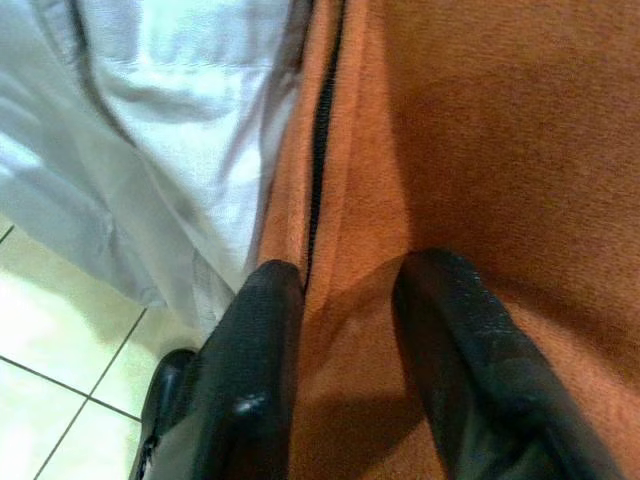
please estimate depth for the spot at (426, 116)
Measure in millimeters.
Its depth is about 86 millimeters.
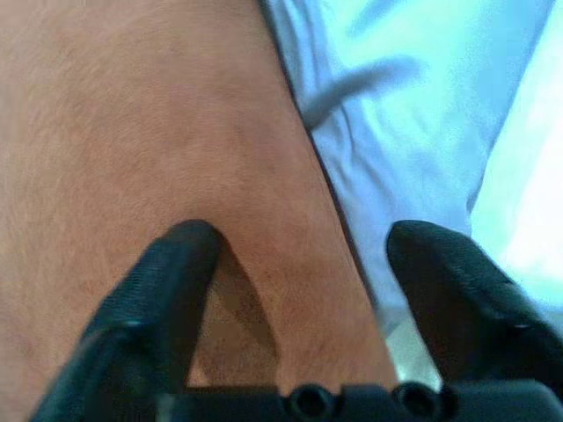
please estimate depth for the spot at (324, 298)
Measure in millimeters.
Its depth is about 126 millimeters.
